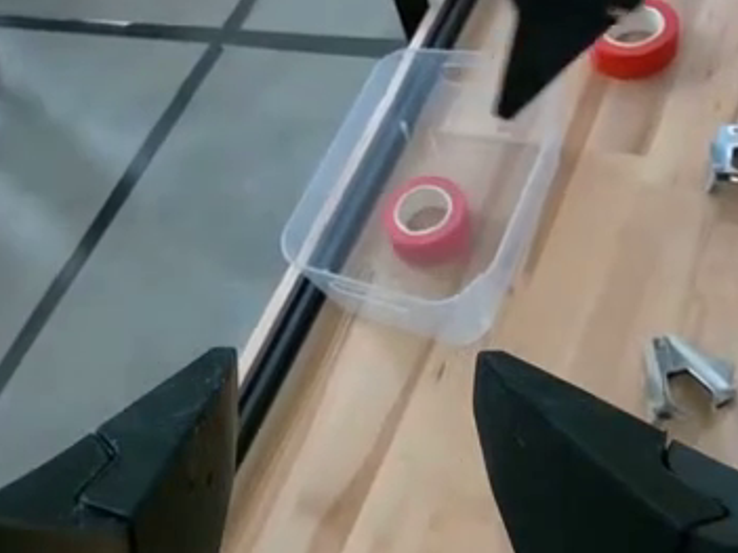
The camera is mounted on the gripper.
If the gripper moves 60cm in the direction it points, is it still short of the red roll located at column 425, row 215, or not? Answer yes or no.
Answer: No
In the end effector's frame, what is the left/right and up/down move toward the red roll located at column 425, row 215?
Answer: Right 3in and down 3in
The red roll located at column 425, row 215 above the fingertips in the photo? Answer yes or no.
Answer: Yes
